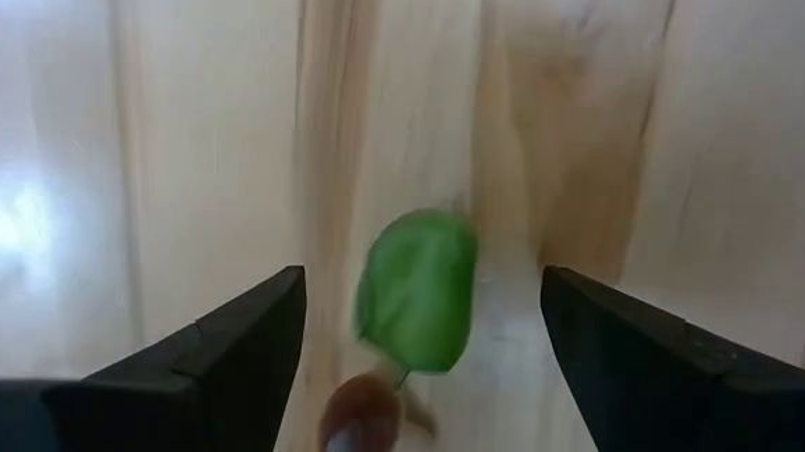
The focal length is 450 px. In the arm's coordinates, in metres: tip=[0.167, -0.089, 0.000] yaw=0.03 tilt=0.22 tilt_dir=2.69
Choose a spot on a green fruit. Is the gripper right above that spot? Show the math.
Green fruit: pixel (416, 283)
Going straight down, the gripper lands at: (426, 284)
Gap right in the picture ≈ -0.002 m
Gap up in the picture ≈ 0.004 m
Picture right, in the arm's axes = (cos(yaw), sin(yaw)) = (cos(0.03), sin(0.03)) = (1.000, 0.030)
Picture up, in the arm's axes = (-sin(yaw), cos(yaw)) = (-0.030, 1.000)
Move = gap right × picture right + gap up × picture up = -0.002 × (1.000, 0.030) + 0.004 × (-0.030, 1.000) = (-0.002, 0.004) m
Goal = tip + move = (0.167, -0.089) + (-0.002, 0.004) = (0.165, -0.085) m
Length of the move = √((-0.002)² + 0.004²) = 0.004 m
Lined up (within 0.02 m)? 0.004 < 0.02, so yes
